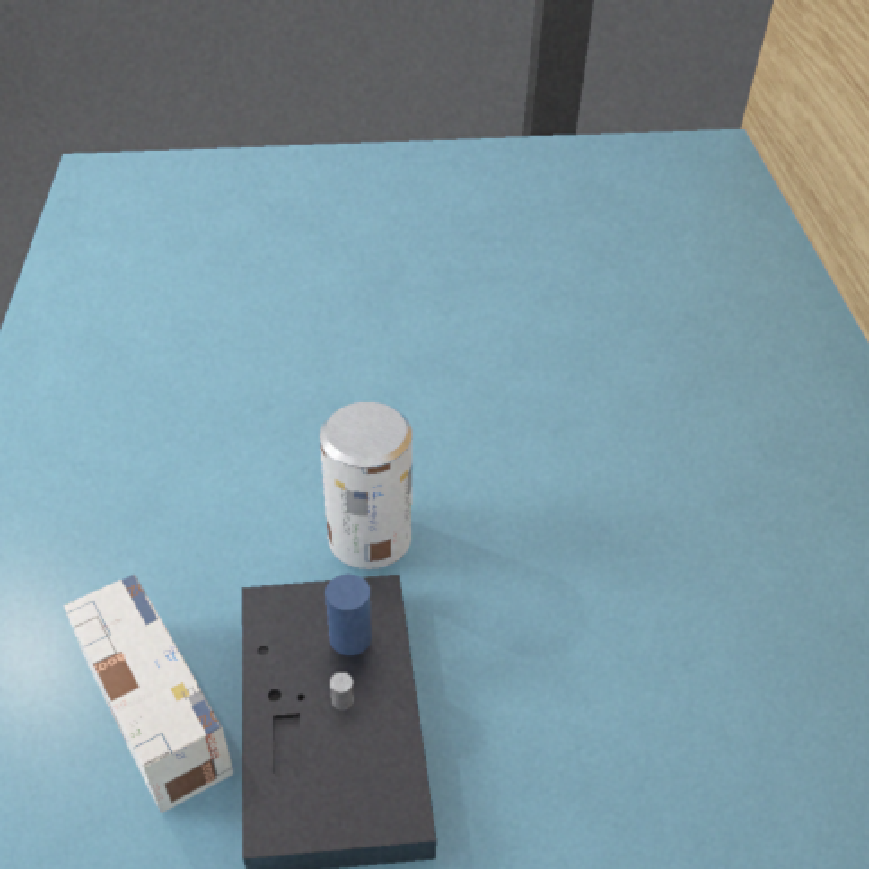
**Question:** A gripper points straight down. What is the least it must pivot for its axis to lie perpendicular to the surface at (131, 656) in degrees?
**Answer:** about 0 degrees

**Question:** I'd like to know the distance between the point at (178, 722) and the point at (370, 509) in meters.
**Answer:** about 0.20 m

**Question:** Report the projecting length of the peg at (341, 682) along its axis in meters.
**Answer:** about 0.02 m

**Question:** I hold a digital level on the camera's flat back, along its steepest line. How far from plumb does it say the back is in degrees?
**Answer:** about 44 degrees

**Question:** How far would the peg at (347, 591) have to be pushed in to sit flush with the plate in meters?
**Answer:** about 0.05 m

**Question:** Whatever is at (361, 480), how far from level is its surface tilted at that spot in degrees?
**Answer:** about 90 degrees

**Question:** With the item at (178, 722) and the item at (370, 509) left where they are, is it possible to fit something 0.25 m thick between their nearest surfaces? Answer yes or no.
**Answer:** no

